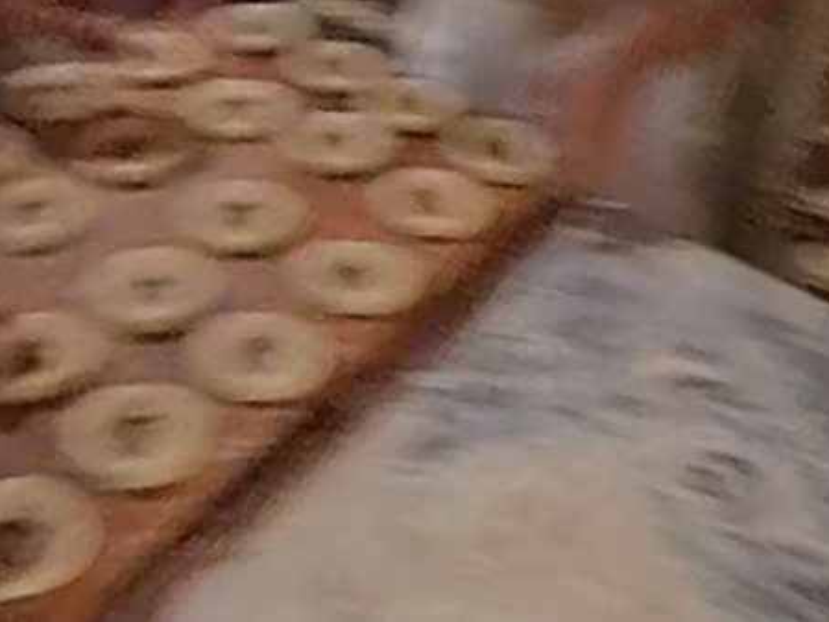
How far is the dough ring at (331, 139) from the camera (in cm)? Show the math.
Endpoints: (278, 141), (401, 145)
Real size ≈ 10.9 cm
Size in pixels = √((401 - 278)² + (145 - 141)²) = 123 px
Focal length ≈ 1140 px
Depth = focal length × real size / size in pixels = 1140 × 10.9 / 123 = 101.0 cm
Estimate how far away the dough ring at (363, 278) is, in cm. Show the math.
Endpoints: (286, 271), (425, 277)
Real size ≈ 10.5 cm
Size in pixels = √((425 - 286)² + (277 - 271)²) = 139 px
Depth = focal length × real size / size in pixels = 1140 × 10.5 / 139 = 86.1 cm
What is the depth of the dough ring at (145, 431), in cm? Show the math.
Endpoints: (53, 444), (216, 432)
Real size ≈ 10.3 cm
Size in pixels = √((216 - 53)² + (444 - 432)²) = 163 px
Depth = focal length × real size / size in pixels = 1140 × 10.3 / 163 = 72.0 cm
